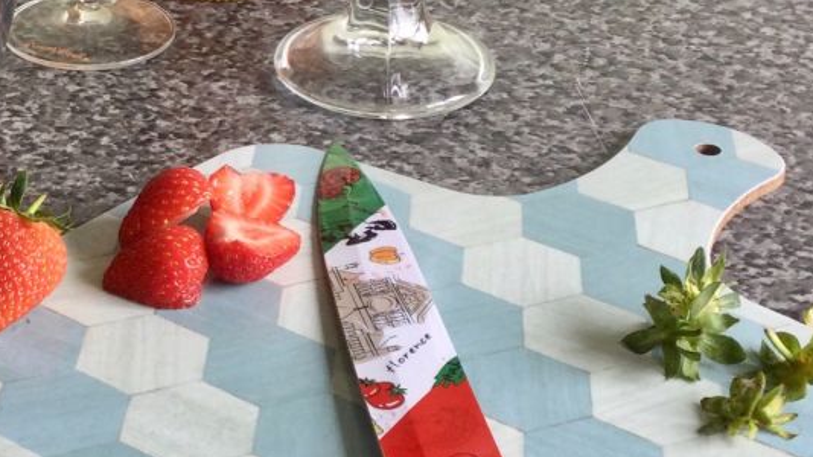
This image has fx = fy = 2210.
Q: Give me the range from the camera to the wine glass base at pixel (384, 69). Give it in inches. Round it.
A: 33 inches
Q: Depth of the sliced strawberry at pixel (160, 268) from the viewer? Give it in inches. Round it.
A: 27 inches
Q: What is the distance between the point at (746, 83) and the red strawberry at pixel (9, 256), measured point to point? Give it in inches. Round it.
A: 12 inches
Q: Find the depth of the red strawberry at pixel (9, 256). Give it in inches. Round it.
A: 27 inches
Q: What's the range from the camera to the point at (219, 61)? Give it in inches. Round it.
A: 33 inches
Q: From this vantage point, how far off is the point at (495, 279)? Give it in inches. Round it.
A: 28 inches
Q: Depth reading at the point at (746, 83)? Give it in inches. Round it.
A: 33 inches
